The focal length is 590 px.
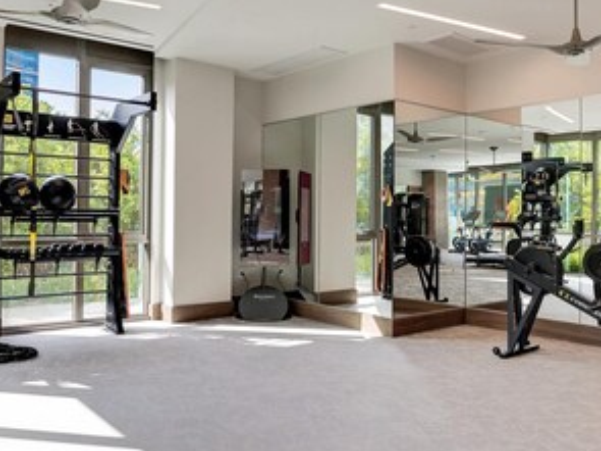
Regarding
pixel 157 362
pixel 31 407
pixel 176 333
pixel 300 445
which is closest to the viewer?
pixel 300 445

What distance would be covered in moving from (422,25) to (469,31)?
0.54 meters

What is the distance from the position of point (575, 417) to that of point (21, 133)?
18.1 feet

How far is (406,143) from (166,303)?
362 cm

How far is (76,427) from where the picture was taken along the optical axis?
374 centimetres

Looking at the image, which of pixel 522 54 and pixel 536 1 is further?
pixel 522 54

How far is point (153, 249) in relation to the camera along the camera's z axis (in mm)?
7715

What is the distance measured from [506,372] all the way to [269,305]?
333 centimetres

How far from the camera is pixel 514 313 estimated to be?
5971mm

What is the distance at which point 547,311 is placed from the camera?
23.0ft

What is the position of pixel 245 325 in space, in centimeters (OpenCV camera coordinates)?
(-71, 125, 738)

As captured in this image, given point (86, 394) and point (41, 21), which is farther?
point (41, 21)

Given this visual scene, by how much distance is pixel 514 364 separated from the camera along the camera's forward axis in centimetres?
558

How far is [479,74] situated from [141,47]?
4.35 metres

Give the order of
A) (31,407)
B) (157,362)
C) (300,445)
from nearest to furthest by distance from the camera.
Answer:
(300,445)
(31,407)
(157,362)

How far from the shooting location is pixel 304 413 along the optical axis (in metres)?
4.09

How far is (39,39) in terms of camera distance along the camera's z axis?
22.2 ft

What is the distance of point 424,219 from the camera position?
734 cm

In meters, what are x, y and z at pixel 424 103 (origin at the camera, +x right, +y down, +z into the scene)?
(1.51, -1.50, 7.24)

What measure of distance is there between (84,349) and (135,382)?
52.7 inches

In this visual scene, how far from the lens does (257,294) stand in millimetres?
7774

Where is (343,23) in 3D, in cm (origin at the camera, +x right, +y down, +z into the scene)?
(44, -214, 620)
